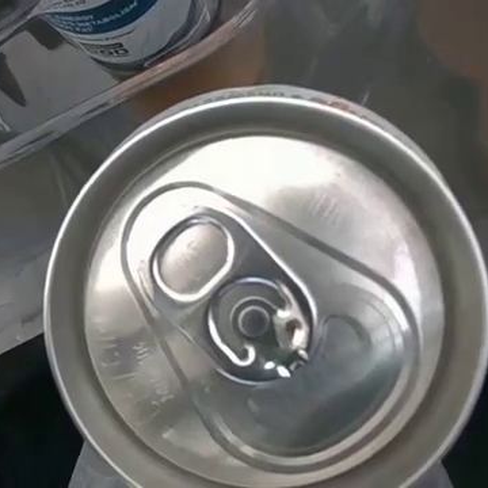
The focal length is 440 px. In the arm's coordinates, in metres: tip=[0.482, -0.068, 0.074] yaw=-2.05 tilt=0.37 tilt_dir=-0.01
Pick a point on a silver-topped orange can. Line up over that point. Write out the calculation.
Silver-topped orange can: pixel (266, 305)
Where the gripper would land: (254, 320)
Error right in the picture ≈ 0.004 m
Error up in the picture ≈ 0.011 m
Picture right, in the arm's axes = (cos(yaw), sin(yaw)) = (cos(-2.05), sin(-2.05)) = (-0.461, -0.887)
Picture up, in the arm's axes = (-sin(yaw), cos(yaw)) = (0.887, -0.461)
Move = error right * picture right + error up * picture up = 0.004 * (-0.461, -0.887) + 0.011 * (0.887, -0.461) = (0.008, -0.009) m
Goal = tip + move = (0.482, -0.068) + (0.008, -0.009) = (0.490, -0.077) m
Distance to move = sqrt(0.008^2 + (-0.009)^2) = 0.012 m
Lined up to begin with (within 0.02 m)? 0.012 < 0.02, so yes
